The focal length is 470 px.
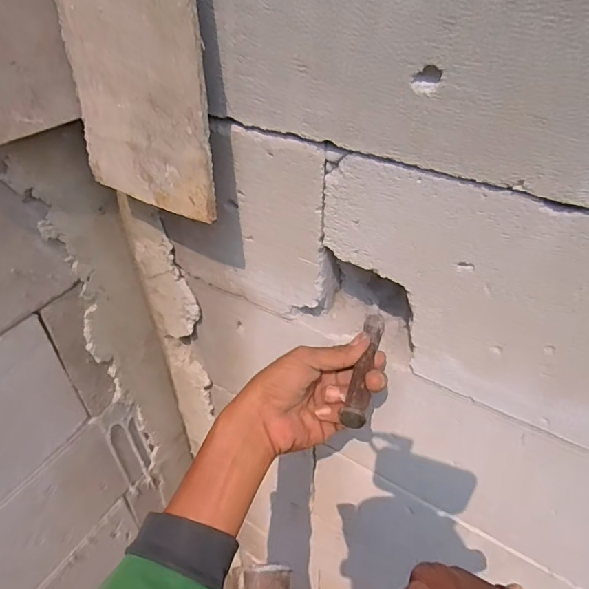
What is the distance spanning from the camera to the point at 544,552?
488 millimetres

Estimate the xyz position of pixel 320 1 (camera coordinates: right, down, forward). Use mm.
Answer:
(17, -185, 299)

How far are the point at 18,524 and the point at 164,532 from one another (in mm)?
352

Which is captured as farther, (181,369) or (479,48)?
(181,369)

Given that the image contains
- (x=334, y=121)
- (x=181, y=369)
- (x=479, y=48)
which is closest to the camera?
(x=479, y=48)

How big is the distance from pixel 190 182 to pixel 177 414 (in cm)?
50.0

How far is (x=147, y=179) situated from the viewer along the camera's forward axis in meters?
0.423

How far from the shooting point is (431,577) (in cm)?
30.5

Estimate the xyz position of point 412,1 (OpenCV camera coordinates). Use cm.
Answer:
(6.7, -16.7, 26.9)

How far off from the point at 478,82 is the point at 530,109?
0.033m

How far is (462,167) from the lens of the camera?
1.013 ft

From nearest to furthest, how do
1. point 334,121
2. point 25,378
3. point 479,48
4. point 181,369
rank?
1. point 479,48
2. point 334,121
3. point 25,378
4. point 181,369

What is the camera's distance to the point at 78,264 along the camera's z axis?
1.741 feet

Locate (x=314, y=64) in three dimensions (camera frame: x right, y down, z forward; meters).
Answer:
(0.014, -0.158, 0.324)

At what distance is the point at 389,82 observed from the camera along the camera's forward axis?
304 mm

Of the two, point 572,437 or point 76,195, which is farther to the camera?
point 76,195

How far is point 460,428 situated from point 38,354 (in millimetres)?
457

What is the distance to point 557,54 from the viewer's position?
0.810 feet

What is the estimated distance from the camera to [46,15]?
0.392 metres

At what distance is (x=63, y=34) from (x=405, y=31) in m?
0.296

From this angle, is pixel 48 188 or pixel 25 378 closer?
pixel 48 188

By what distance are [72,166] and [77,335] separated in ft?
0.664

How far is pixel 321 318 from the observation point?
49.6cm
